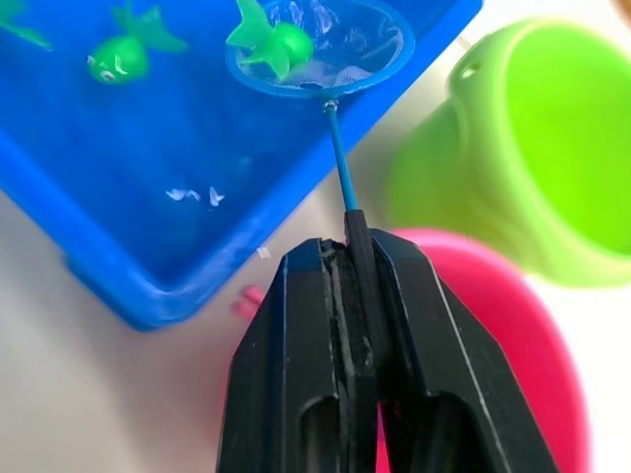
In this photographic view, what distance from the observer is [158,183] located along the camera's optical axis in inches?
7.48

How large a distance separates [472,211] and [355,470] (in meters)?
0.130

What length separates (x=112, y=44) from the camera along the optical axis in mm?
184

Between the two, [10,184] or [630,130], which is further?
[630,130]

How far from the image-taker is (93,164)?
0.181m

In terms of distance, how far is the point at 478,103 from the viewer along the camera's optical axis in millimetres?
165

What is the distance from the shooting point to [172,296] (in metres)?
0.130

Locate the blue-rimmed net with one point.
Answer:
(326, 43)

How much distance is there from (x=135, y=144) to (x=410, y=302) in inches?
6.27

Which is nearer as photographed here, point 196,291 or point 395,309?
point 395,309

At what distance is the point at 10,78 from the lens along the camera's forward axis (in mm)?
170

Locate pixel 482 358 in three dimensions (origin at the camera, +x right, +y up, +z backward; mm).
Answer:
(22, -16, -61)

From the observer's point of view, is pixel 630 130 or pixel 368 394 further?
pixel 630 130

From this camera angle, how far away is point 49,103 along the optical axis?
0.176 meters

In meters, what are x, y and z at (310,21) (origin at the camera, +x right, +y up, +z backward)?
(-0.002, 0.089, -0.189)

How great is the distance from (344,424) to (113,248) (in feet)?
0.284

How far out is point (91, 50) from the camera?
0.614ft

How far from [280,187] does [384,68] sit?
0.197 feet
